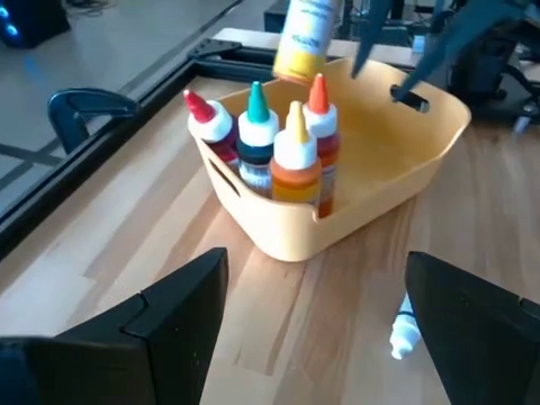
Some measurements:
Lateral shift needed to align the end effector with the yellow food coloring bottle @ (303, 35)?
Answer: 0.3 centimeters to the left.
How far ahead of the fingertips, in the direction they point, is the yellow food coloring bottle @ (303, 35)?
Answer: ~17.3 centimeters.
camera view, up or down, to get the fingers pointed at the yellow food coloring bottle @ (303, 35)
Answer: Up.
